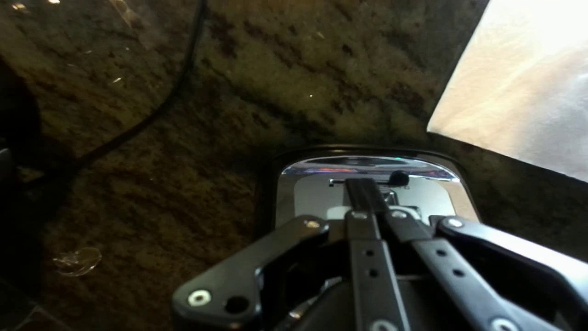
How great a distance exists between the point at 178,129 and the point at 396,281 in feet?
0.820

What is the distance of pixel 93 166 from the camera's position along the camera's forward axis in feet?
1.050

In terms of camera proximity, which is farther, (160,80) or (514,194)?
(514,194)

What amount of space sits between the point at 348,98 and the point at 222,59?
0.103 meters

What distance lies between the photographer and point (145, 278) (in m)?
0.394

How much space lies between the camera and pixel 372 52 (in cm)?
25.0

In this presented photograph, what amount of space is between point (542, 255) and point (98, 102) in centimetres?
31.5

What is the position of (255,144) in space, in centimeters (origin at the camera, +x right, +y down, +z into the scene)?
(-3.6, -2.0, 29.5)

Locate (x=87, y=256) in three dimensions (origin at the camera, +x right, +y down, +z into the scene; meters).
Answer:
(-0.236, 0.102, 0.382)

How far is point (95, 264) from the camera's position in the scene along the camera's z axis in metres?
0.387

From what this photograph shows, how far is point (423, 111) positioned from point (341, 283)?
0.695 ft

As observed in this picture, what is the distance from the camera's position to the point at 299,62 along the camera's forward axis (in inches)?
10.14

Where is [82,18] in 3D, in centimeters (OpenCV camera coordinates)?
(-16.0, -11.2, 25.3)

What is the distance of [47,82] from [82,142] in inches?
2.22

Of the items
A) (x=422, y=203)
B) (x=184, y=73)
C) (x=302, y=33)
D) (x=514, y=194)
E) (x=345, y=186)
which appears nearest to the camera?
(x=345, y=186)

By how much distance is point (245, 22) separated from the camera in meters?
0.246

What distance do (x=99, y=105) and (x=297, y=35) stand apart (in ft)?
0.586

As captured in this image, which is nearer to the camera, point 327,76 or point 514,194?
point 327,76

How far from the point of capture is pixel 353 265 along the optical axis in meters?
0.091

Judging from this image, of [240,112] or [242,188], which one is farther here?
[242,188]

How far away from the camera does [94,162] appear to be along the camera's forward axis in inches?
12.52

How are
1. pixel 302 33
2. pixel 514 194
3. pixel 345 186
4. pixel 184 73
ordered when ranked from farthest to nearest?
pixel 514 194 > pixel 184 73 > pixel 302 33 > pixel 345 186

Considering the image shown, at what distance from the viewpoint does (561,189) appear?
295 millimetres
